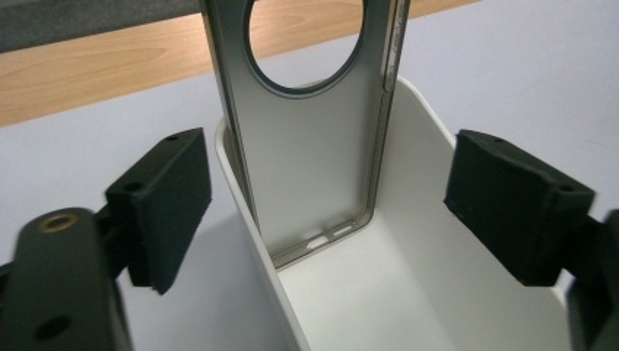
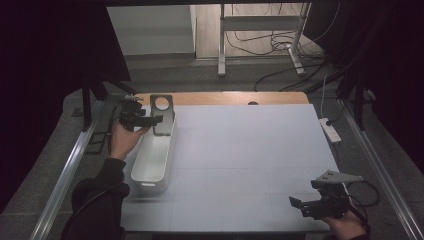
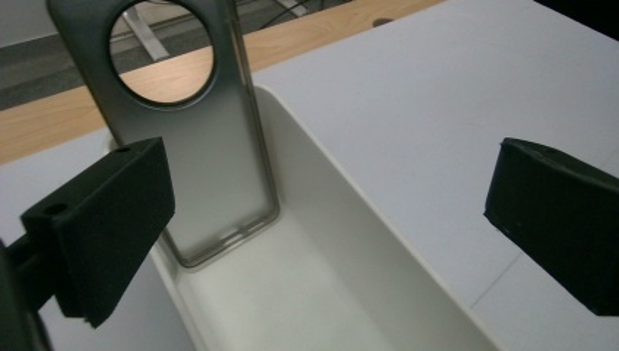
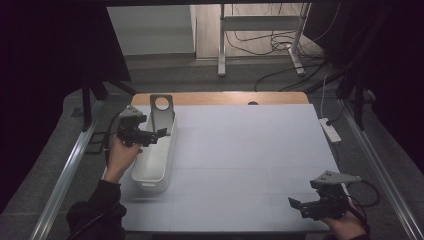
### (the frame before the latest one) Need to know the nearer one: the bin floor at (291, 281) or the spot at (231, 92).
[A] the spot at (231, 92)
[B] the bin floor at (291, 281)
[A]

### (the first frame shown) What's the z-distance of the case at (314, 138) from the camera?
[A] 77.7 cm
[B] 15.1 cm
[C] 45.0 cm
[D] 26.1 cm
[B]

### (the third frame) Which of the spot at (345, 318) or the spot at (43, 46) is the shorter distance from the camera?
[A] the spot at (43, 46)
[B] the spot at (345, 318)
[B]

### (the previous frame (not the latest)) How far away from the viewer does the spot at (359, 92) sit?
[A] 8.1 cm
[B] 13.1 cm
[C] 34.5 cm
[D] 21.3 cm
[C]

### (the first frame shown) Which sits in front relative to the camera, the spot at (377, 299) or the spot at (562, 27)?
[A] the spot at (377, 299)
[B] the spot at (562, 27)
[A]

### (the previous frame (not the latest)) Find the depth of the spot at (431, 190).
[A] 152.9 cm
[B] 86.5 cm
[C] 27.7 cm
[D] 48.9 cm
[C]

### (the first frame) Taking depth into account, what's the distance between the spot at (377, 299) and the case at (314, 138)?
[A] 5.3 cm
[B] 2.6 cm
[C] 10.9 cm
[C]

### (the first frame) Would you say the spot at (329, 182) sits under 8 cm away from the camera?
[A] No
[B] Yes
[A]

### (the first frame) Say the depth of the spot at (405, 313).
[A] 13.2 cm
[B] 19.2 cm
[B]

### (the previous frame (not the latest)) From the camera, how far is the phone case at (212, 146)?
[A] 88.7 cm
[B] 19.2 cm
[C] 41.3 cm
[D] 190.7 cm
[B]

